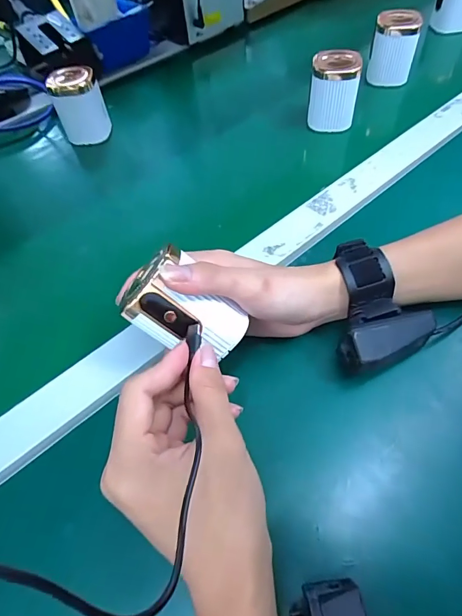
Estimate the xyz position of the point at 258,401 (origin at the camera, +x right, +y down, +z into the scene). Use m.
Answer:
(0.021, 0.073, 0.308)

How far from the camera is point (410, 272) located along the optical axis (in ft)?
0.976

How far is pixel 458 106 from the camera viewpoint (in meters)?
0.486

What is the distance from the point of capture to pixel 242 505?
0.627 feet

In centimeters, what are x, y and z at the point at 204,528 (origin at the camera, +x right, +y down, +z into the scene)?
(-1.2, 9.9, 17.8)

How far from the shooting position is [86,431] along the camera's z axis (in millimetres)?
299

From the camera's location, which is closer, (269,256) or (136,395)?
(136,395)

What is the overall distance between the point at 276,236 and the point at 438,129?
0.868ft

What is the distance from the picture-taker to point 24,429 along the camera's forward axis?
296mm

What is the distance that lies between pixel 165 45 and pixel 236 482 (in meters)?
0.681

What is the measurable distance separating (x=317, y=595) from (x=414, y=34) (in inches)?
23.07

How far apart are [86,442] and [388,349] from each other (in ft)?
0.759

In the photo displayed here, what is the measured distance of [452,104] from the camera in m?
0.487

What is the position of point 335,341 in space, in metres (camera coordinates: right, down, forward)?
(0.084, 0.027, 0.316)

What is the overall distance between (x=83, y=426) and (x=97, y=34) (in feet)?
1.790

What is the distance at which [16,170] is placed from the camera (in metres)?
0.587

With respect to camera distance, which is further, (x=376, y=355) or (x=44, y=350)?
(x=44, y=350)

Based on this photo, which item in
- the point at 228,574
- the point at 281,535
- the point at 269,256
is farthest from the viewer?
the point at 269,256

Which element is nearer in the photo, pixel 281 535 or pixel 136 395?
pixel 136 395

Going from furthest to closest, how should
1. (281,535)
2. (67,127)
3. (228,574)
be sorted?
(67,127) → (281,535) → (228,574)

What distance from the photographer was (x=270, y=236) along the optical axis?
15.18 inches

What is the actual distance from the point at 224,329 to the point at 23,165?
1.642 ft

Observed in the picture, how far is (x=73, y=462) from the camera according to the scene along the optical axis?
11.42 inches
